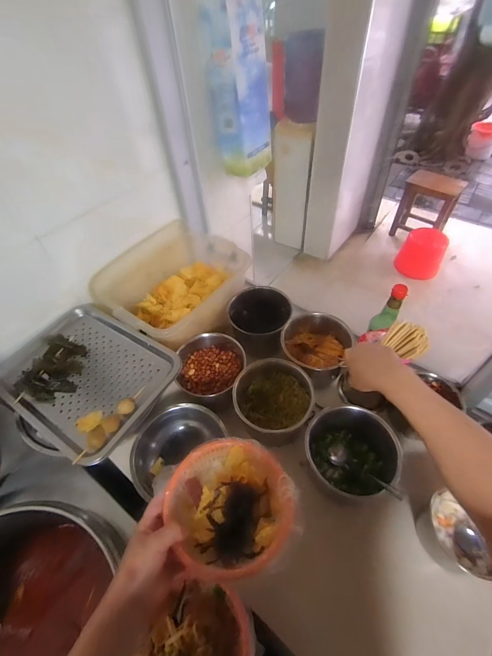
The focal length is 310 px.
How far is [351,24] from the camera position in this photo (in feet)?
4.525

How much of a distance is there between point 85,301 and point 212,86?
0.643m

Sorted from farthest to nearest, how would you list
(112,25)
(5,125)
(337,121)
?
(337,121) → (112,25) → (5,125)

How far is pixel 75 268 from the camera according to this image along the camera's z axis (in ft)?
2.343

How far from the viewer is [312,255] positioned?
2.387 meters

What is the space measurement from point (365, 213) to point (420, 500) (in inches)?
91.14

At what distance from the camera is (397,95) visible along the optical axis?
6.256 feet

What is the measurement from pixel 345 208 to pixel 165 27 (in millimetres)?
2075

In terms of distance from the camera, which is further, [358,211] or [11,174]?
[358,211]

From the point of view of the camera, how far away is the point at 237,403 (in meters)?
0.663

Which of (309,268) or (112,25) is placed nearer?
(112,25)

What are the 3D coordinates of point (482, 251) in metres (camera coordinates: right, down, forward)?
(1.693, -0.547, 2.192)

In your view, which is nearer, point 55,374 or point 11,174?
point 11,174

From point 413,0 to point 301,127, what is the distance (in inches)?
33.55

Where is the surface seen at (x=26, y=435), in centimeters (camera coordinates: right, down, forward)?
(-43.0, 21.2, 60.0)

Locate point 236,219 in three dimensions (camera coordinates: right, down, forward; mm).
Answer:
(-34, -394, 1115)

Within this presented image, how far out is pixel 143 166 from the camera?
0.741 m

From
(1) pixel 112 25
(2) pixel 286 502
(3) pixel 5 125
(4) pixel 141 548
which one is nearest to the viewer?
(4) pixel 141 548

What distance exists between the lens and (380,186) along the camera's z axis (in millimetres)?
2319

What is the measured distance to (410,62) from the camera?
69.40 inches

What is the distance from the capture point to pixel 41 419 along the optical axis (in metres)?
0.570

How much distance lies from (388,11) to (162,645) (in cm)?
297.5

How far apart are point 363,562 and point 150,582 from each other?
0.421 m
